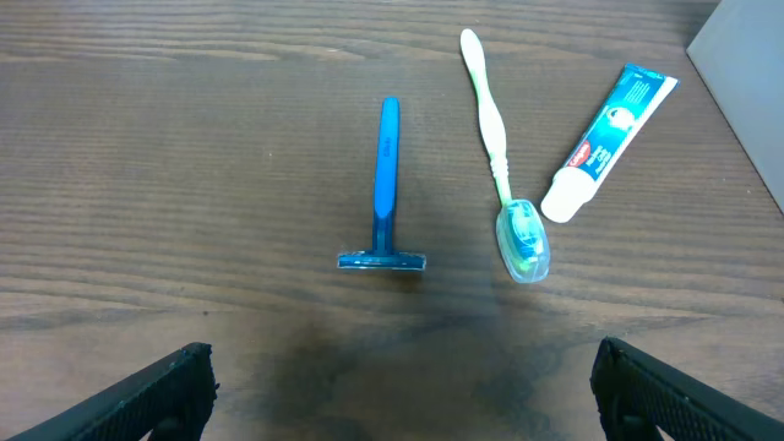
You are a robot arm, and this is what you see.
The lateral correction needed for the green toothbrush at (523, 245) is to the right.
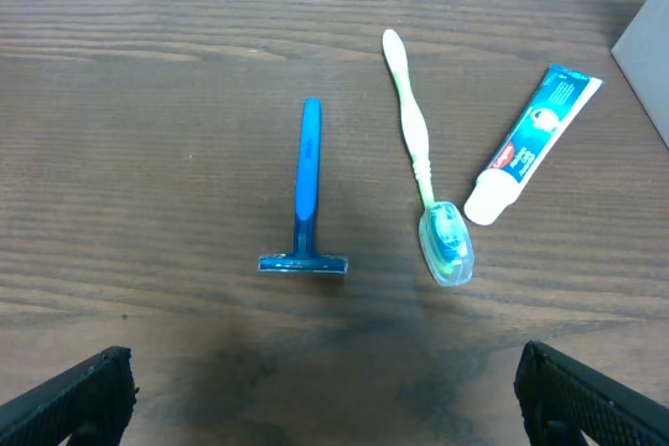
The lateral correction needed for the green toothbrush is to the right.
